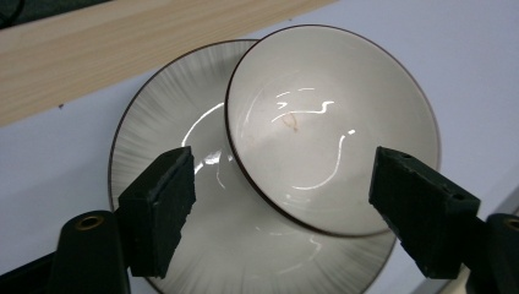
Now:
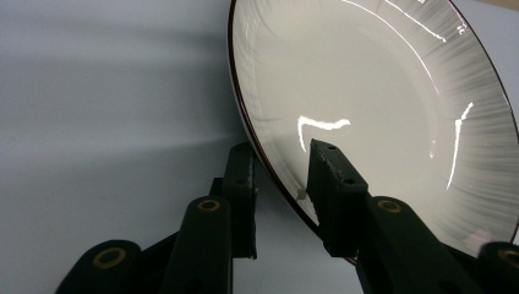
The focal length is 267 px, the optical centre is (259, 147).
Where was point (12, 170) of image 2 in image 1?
out of view
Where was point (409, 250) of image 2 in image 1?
on the gripper
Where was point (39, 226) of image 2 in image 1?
out of view
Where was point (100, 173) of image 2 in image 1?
out of view
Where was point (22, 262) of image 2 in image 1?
out of view
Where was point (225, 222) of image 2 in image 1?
on the gripper
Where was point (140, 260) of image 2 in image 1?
on the gripper
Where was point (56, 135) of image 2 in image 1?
out of view
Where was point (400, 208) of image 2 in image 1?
on the gripper
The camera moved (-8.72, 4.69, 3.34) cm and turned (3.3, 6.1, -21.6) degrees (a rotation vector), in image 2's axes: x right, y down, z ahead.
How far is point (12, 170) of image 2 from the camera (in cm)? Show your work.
In image 1: out of view, so can't triangulate
Estimated depth ≈ 8.6 cm
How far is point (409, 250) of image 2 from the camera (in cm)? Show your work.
In image 1: it moves with the camera, so can't triangulate
Estimated depth ≈ 5.2 cm
